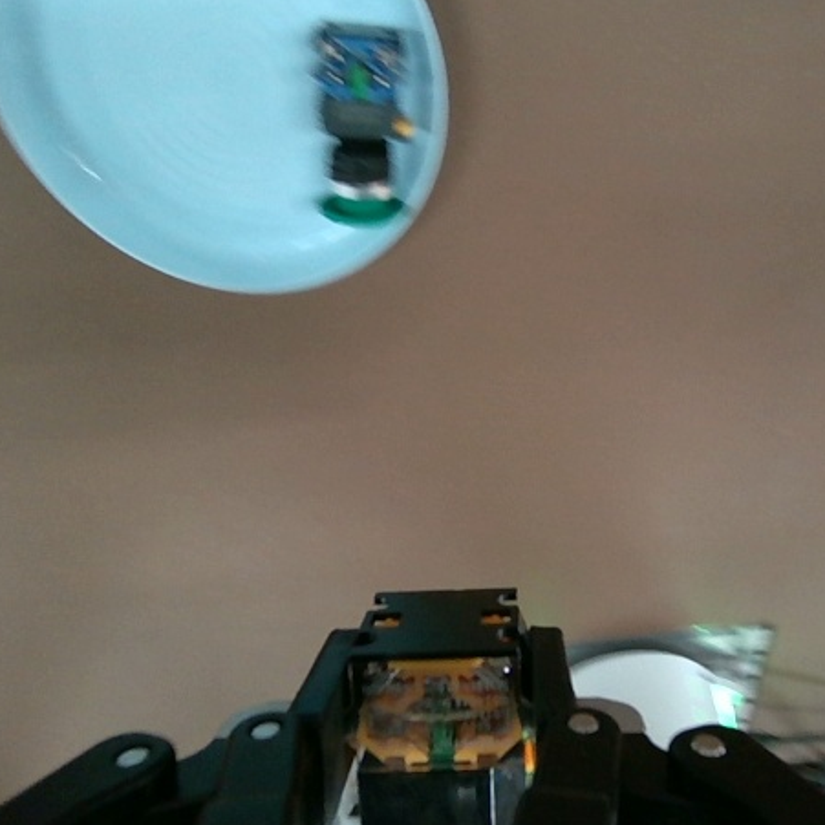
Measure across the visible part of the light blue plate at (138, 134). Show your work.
Real size ~ 18.8 cm
Edge pixels: (0, 123), (447, 123)
Size in pixels = 447 - 0 = 447 px
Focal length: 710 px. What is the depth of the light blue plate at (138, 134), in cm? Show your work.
Distance = focal length * real size / size in pixels = 710 * 18.8 / 447 = 29.9 cm
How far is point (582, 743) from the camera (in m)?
0.111
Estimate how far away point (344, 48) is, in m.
0.275
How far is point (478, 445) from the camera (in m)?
0.442
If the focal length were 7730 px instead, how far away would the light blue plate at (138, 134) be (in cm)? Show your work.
Distance = focal length * real size / size in pixels = 7730 * 18.8 / 447 = 325.1 cm
